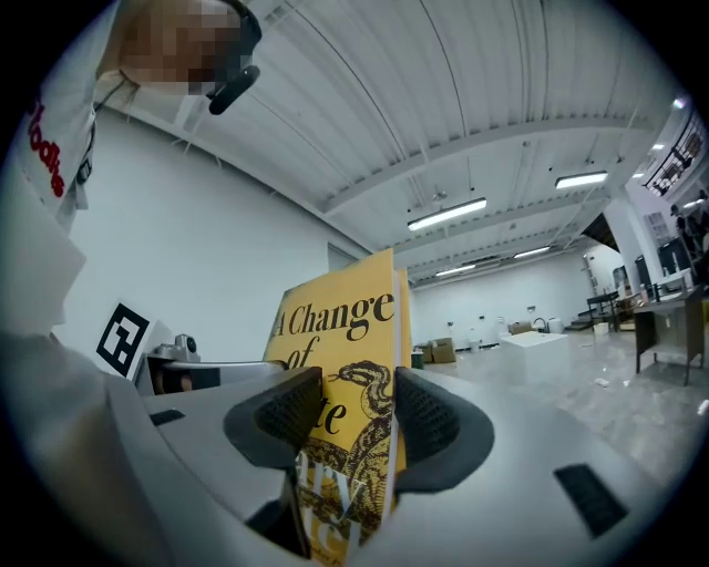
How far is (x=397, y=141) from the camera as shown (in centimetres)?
137.8

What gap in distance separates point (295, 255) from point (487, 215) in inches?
135.08

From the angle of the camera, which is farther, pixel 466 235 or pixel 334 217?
pixel 466 235

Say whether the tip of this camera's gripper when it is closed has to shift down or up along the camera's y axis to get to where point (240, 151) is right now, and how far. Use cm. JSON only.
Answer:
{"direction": "up", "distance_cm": 137.3}

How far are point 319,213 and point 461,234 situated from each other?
265.8 centimetres

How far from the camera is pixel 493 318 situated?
4132 millimetres

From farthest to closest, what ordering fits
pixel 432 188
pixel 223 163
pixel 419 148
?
pixel 432 188 → pixel 419 148 → pixel 223 163

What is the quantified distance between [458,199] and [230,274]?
10.155 feet

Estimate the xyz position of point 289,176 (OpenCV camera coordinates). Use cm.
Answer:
(-82.3, -127.8, 165.6)

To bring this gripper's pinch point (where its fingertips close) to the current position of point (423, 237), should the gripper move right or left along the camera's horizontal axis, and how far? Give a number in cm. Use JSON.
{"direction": "right", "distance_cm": 133.5}

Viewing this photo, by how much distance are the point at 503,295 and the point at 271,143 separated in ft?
19.85

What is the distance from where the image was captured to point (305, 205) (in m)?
1.94

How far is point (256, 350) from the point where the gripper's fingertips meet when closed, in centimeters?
149.4

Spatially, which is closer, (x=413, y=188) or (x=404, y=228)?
(x=413, y=188)

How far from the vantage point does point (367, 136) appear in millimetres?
1333

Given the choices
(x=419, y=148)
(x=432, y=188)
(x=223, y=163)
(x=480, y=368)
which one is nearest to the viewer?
(x=223, y=163)

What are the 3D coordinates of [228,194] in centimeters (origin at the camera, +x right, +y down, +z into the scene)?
(-125.9, -88.2, 123.5)

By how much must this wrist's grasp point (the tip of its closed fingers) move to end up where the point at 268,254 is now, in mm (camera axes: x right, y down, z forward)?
(-917, -378, 1438)

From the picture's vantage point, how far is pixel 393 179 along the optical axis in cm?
169.1

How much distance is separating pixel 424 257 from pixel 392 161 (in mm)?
3005

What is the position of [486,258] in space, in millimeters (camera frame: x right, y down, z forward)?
(3697, -816, 4189)

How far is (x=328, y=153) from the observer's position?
4.860ft

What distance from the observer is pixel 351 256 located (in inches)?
128.23

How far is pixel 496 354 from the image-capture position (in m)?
3.46

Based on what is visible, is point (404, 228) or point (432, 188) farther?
point (404, 228)

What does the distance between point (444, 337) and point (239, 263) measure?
17.362 feet

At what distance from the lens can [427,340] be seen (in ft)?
16.11
